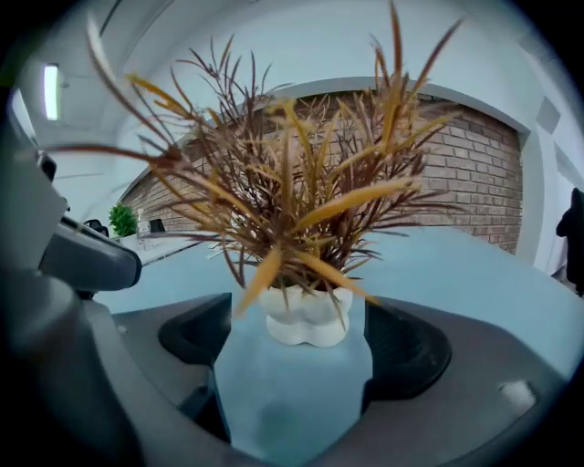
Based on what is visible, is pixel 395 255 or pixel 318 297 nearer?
pixel 318 297

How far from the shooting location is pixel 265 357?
0.12m

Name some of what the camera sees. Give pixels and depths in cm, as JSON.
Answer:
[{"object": "small white lobed pot", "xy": [307, 319], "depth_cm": 11.6}]

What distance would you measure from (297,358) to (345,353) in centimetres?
5.0

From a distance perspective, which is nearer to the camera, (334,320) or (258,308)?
(334,320)

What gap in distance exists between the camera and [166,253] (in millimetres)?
490

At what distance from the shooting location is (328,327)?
0.384 feet

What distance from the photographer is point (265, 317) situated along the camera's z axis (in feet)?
0.56

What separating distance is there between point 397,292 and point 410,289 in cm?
2.6

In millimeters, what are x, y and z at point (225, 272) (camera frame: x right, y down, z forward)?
(-162, 98, 303)

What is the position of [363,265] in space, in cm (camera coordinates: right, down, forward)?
(15.2, 7.5, 27.6)

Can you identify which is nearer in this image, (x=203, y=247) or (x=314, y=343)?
(x=314, y=343)

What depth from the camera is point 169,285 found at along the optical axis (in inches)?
9.52

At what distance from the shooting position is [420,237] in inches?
15.01

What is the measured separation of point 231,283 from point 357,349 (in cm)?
24.6

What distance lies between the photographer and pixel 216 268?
32.4 centimetres

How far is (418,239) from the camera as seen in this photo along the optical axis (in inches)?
14.50

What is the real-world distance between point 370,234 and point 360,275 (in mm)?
281
